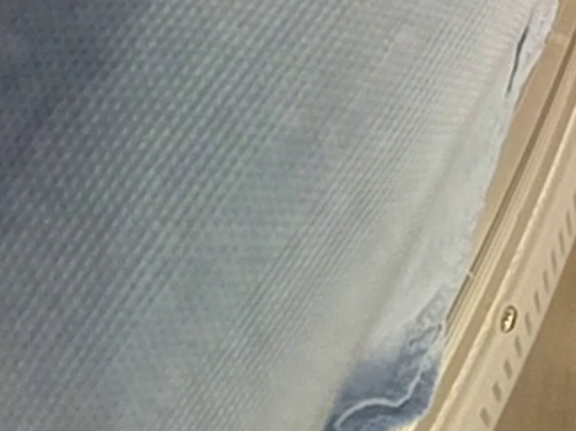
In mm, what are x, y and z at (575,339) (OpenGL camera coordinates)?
(169, -74, -319)

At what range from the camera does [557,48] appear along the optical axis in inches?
8.57

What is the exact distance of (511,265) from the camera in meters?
0.209

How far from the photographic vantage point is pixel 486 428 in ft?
0.747

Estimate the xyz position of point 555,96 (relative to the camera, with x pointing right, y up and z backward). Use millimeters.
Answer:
(108, 48, -222)

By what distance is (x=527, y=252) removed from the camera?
0.724 feet

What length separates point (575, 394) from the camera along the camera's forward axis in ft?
1.173

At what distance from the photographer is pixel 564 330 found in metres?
0.292

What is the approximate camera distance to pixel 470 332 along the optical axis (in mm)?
193

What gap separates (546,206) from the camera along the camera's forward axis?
22.7 centimetres

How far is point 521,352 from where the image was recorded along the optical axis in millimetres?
241
